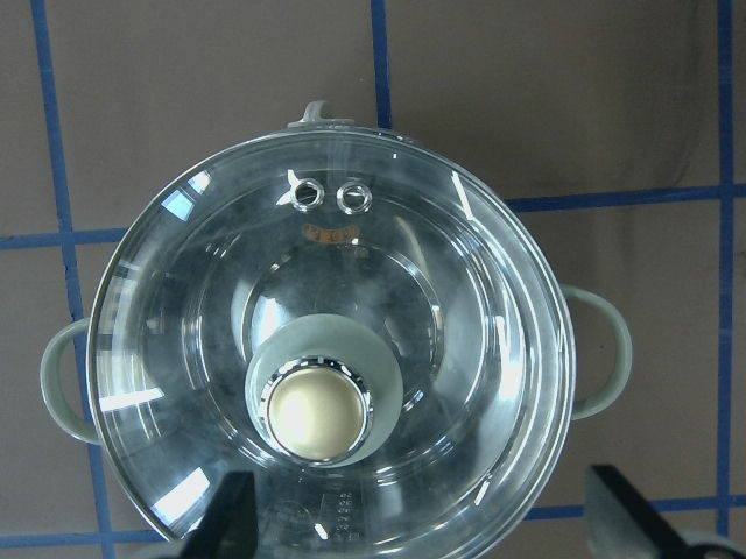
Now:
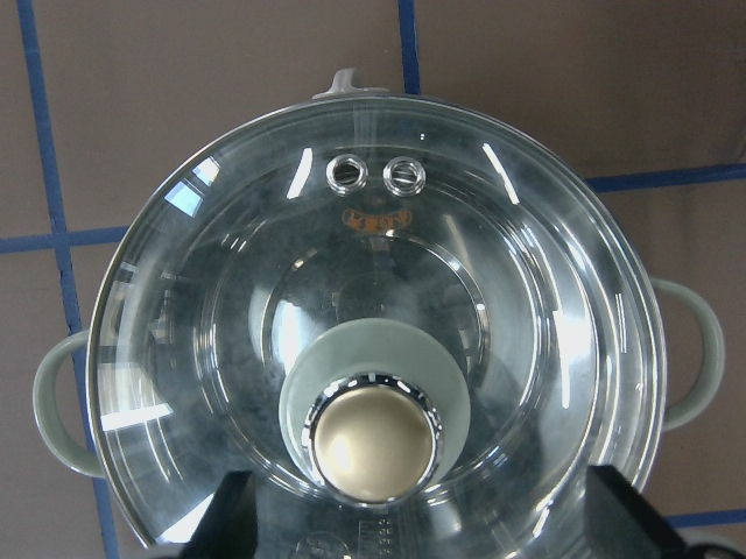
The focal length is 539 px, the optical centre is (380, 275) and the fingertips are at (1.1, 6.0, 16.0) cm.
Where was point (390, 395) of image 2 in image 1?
[333, 376]
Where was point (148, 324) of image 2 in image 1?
[141, 314]
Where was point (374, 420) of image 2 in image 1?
[319, 394]
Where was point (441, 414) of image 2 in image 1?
[374, 394]
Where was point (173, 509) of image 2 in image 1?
[164, 482]
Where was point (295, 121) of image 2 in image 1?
[266, 149]
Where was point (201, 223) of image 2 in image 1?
[186, 231]
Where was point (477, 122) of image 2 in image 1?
[418, 154]
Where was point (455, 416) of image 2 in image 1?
[389, 397]
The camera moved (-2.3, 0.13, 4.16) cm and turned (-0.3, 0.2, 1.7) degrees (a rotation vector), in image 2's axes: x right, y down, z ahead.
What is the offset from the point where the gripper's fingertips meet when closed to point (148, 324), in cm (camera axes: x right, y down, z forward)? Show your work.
In image 1: (141, 314)
Lens distortion: small
With the camera's turn undone = (141, 314) rotated by (0.3, -0.2, -1.7) degrees = (140, 318)
Shift in x = 140 − 148 = -8 px, too small to triangulate
Depth ≈ 23.3 cm
Right of the camera = (x − centre x) × depth ÷ focal length = (148 − 380) × 23.3 ÷ 539 = -10.0 cm
Down from the camera = (y − centre y) × depth ÷ focal length = (324 − 275) × 23.3 ÷ 539 = 2.1 cm
Offset = (right, down, depth) − fingertips = (-10.0, 2.1, 23.3) − (1.1, 6.0, 16.0) = (-11.1, -3.9, 7.3) cm
If I closed now, would that point be between the fingertips? no
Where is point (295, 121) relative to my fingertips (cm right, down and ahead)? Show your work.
In image 1: (266, 149)
Lens distortion: small
With the camera's turn undone = (266, 149) rotated by (0.3, -0.2, -1.7) degrees = (260, 149)
Shift in x = 260 − 295 = -35 px
Pixels from centre = 260 − 380 = -120 px
Depth = (focal length × move right − pixels from centre × move ahead) ÷ shift = (539 × (-2.3) − (-120) × 4.16) ÷ (-35) = (-1239.7 − (-499.2)) ÷ (-35) = -740.5 ÷ (-35) = 21.2 cm
Right of the camera = (x − centre x) × depth ÷ focal length = (295 − 380) × 21.2 ÷ 539 = -3.3 cm
Down from the camera = (y − centre y) × depth ÷ focal length = (121 − 275) × 21.2 ÷ 539 = -6.1 cm
Offset = (right, down, depth) − fingertips = (-3.3, -6.1, 21.2) − (1.1, 6.0, 16.0) = (-4.4, -12.1, 5.2) cm
If I closed now, would that point be between the fingertips? no
